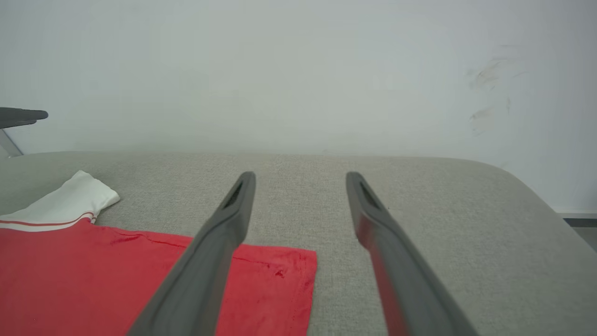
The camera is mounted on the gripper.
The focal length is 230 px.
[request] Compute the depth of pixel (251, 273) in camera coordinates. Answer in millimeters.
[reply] 224 mm
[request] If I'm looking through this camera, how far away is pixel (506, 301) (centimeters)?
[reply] 20.0 cm
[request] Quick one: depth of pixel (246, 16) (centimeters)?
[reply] 44.9 cm
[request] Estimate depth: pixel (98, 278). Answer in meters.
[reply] 0.223 m
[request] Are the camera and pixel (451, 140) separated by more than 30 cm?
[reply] yes
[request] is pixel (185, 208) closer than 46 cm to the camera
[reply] yes
